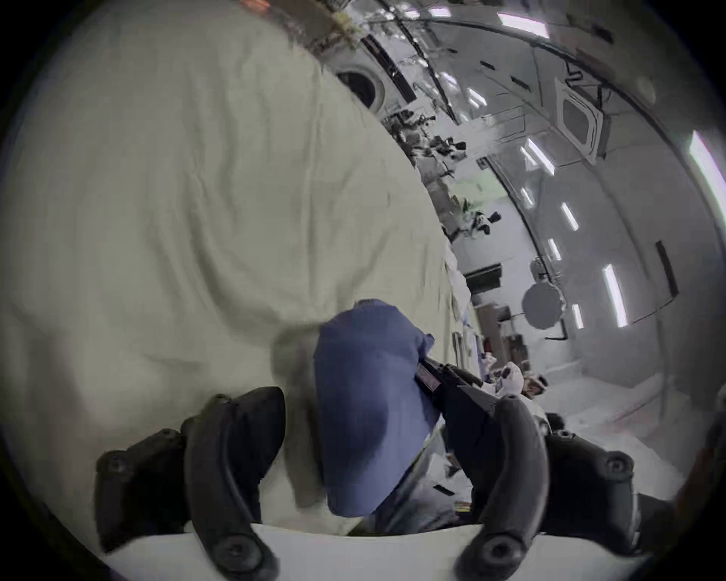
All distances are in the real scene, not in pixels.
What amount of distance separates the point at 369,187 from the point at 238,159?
254 millimetres

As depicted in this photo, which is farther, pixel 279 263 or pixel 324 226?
pixel 324 226

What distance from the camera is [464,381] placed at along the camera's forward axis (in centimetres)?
23.4

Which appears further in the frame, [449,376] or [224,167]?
[449,376]

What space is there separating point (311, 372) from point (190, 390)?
0.284 ft

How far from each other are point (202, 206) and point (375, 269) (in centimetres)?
21.4

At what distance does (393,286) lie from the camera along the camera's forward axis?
0.317 meters

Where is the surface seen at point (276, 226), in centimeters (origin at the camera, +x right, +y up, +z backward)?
(-6.7, 5.0, -15.3)

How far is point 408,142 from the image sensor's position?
18.606 feet

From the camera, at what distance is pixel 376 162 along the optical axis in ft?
1.417

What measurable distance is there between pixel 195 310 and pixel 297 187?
14.9cm

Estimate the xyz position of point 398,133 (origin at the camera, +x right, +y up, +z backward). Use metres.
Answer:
(1.067, 4.816, -5.380)

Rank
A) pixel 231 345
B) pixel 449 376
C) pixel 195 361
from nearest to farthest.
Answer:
pixel 195 361
pixel 231 345
pixel 449 376

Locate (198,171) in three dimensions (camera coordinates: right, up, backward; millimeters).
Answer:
(-106, 77, -98)

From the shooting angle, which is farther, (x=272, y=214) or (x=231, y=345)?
(x=272, y=214)

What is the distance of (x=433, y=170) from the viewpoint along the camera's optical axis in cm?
429.1

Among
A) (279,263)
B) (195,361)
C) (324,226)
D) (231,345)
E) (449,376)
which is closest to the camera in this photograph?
(195,361)

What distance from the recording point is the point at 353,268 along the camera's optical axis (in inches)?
9.27

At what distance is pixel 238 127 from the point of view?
0.129 metres

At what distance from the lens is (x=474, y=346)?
2.697 ft

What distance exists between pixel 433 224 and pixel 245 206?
0.817 meters

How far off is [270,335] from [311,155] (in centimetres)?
21.0

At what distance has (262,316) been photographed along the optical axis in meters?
0.123
